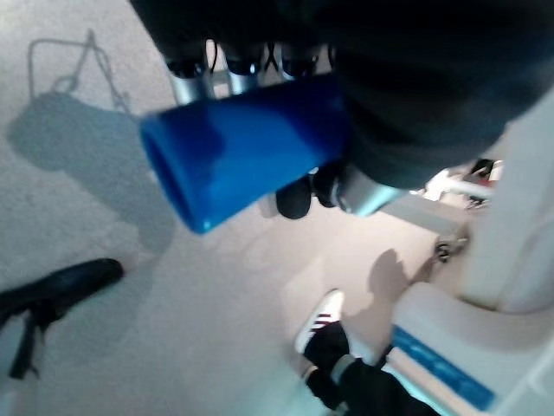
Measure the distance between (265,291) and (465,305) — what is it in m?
0.63

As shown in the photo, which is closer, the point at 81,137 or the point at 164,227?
the point at 81,137

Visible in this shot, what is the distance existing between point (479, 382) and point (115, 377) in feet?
2.33

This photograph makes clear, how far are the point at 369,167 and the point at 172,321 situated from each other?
0.71 meters

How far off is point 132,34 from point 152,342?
2.068 ft

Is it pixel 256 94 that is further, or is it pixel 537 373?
pixel 537 373

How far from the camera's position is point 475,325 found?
10.51 inches

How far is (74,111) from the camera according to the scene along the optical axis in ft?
1.32

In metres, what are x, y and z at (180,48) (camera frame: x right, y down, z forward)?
(-0.033, -0.056, 0.088)

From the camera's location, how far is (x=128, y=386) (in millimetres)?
660

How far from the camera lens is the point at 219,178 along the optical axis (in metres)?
0.08

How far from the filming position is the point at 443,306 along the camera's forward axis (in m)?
0.29

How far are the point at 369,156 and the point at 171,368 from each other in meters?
0.84

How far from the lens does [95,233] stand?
0.48 meters

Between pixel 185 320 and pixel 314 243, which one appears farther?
pixel 314 243

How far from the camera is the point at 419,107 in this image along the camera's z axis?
0.180ft

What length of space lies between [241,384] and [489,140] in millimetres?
1106

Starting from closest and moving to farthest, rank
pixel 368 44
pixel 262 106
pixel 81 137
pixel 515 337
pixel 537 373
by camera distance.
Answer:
pixel 368 44
pixel 262 106
pixel 537 373
pixel 515 337
pixel 81 137

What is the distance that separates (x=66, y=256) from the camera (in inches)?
18.36

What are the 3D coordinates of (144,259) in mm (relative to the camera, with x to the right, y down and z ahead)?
(-284, 77, 560)

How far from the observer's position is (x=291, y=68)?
0.12 m

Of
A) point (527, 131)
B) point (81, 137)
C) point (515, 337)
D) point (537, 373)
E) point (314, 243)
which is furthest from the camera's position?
point (314, 243)

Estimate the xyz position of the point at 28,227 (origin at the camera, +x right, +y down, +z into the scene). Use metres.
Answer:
(-0.389, 0.008, 0.418)
